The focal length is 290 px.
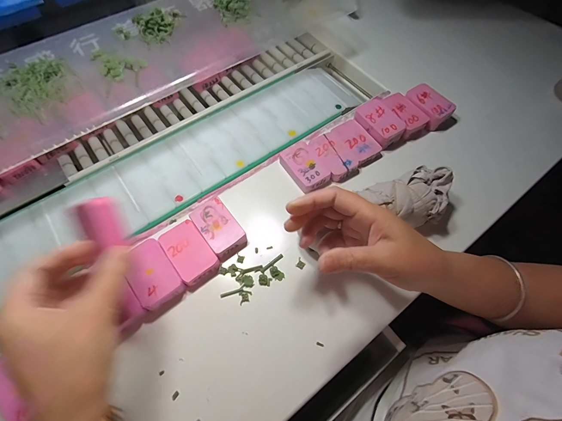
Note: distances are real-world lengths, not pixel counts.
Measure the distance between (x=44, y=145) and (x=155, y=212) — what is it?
0.13 metres

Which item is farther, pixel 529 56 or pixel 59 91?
pixel 529 56

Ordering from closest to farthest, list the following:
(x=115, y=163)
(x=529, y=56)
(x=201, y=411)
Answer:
(x=201, y=411) < (x=115, y=163) < (x=529, y=56)

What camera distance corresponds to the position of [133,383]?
0.28m

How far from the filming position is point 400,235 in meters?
0.24

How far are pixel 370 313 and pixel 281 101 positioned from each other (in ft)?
1.11

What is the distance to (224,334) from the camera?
31.0 centimetres

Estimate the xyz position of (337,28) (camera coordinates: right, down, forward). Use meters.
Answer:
(0.111, -0.359, 0.564)

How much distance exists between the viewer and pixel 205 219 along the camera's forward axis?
353 millimetres

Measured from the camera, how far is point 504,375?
220 mm

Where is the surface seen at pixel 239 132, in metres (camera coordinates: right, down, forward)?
(-0.062, -0.117, 0.430)

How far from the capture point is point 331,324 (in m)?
0.31

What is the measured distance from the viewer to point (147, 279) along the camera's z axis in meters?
0.31

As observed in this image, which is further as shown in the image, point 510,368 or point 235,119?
point 235,119

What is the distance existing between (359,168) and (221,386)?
322 mm

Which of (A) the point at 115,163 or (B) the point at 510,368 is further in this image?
(A) the point at 115,163

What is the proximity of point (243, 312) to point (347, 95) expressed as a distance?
14.98 inches

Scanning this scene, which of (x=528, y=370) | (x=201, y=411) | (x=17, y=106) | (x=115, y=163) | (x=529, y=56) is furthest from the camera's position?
(x=529, y=56)

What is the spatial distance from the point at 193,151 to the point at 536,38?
767 mm

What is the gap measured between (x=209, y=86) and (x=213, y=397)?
443 mm

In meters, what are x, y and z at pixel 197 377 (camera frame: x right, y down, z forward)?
(-0.085, 0.171, 0.292)

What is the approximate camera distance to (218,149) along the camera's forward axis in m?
0.41

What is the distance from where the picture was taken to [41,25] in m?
0.54
